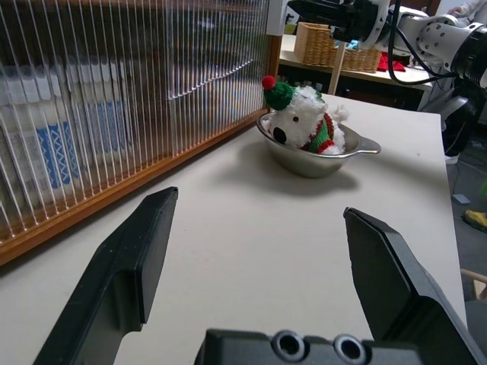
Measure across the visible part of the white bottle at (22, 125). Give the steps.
True size ≈ 8.5 cm
Endpoints: (15, 68), (33, 200)
Size in the image = √((33 − 15)² + (200 − 68)²) = 133 px
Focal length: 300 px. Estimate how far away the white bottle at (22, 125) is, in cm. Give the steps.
Depth = focal length × true size / size in the image = 300 × 8.5 / 133 = 19.2 cm
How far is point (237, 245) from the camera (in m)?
0.250
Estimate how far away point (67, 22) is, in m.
0.189
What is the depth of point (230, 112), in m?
0.400
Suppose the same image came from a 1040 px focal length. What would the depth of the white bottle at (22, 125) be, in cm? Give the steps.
Depth = focal length × true size / size in the image = 1040 × 8.5 / 133 = 66.5 cm
